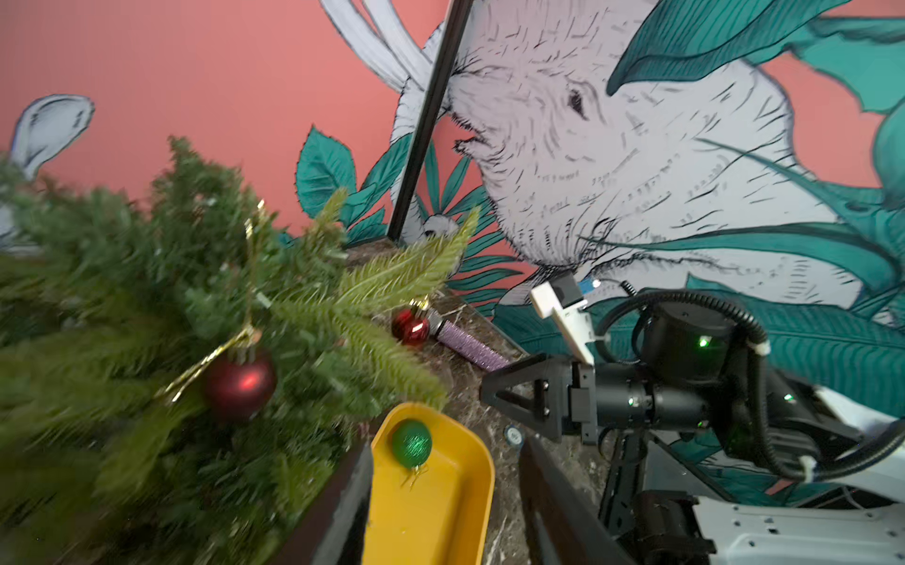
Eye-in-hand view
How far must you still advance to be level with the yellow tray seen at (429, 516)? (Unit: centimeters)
17.2
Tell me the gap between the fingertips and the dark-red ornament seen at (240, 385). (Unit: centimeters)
8.9
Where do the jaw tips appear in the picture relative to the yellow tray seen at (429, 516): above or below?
above
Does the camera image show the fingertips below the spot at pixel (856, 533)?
no
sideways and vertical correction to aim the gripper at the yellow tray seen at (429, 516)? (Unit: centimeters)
left by 2.0, down by 36.2
